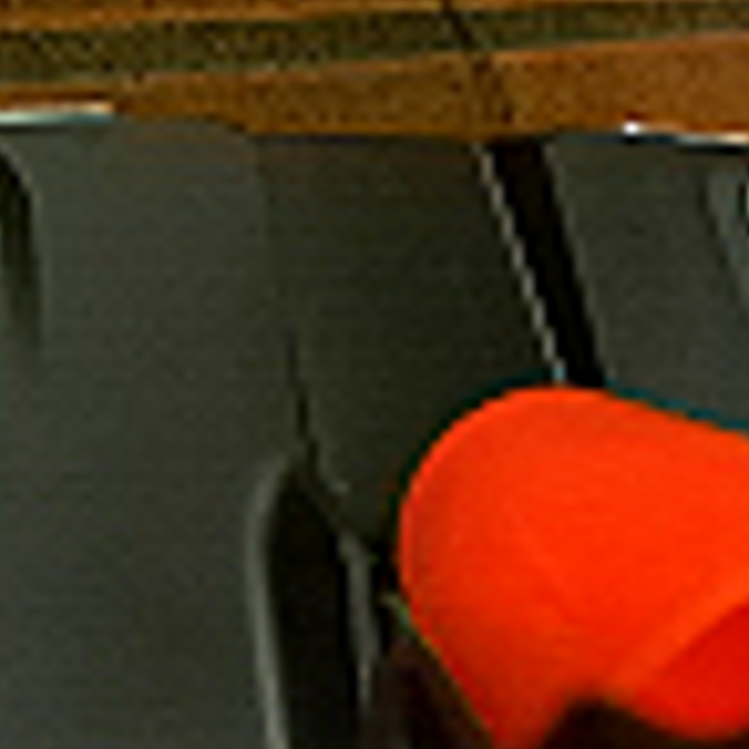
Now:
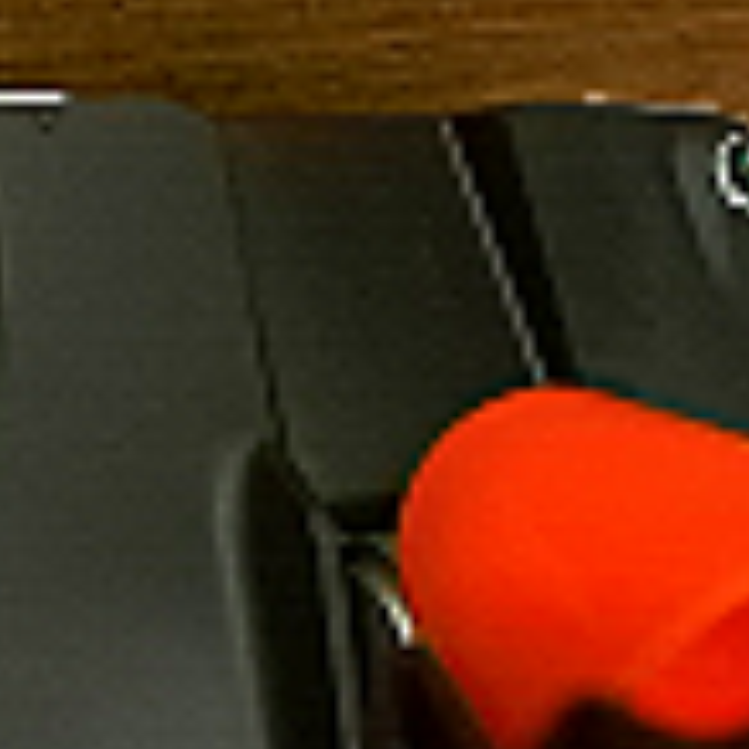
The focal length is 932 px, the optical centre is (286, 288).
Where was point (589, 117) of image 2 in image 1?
[625, 147]
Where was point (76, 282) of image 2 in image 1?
[114, 296]
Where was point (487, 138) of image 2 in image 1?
[522, 164]
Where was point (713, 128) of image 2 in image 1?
[745, 158]
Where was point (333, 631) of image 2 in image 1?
[363, 662]
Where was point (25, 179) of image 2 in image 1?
[66, 193]
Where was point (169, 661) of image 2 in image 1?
[195, 678]
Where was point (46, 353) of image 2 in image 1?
[82, 367]
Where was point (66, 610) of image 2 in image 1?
[96, 623]
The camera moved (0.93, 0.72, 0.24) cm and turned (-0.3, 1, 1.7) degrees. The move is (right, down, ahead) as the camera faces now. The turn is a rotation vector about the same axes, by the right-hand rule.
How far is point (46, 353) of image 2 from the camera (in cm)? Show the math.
Same point in image 1: (82, 367)
Lens distortion: small
Corrected for the turn = (82, 367) rotated by (0.3, -1, -1.7) degrees = (67, 369)
Disparity in x = 67 - 46 = 21 px
Pixels from centre = 67 - 286 = -219 px
Depth = (focal length × move right - pixels from centre × move ahead) / disparity = (932 × 0.93 - (-219) × 0.24) / 21 = (866.76 - (-52.56)) / 21 = 919.32 / 21 = 43.8 cm
